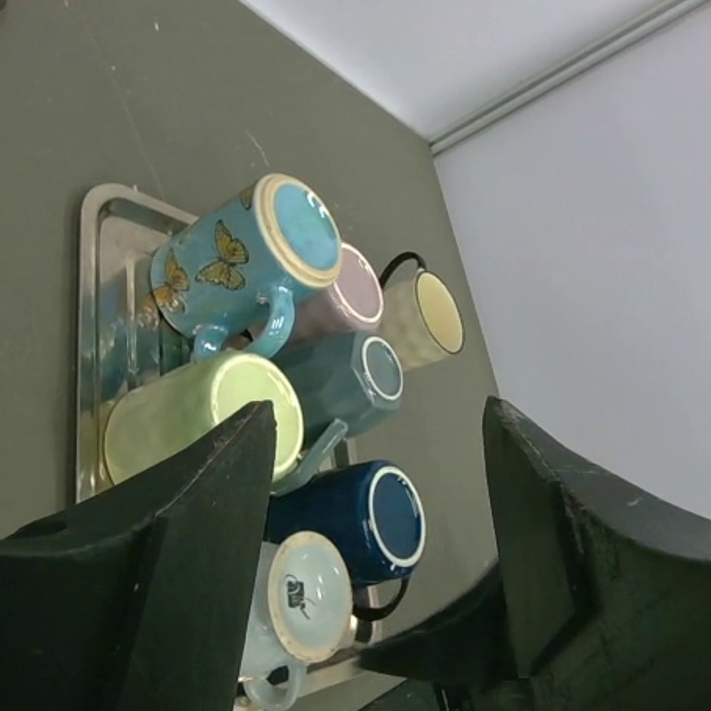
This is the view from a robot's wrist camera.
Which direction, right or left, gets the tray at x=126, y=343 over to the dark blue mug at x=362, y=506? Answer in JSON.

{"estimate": "right"}

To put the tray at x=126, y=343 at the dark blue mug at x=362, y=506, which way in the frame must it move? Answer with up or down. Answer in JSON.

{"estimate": "down"}

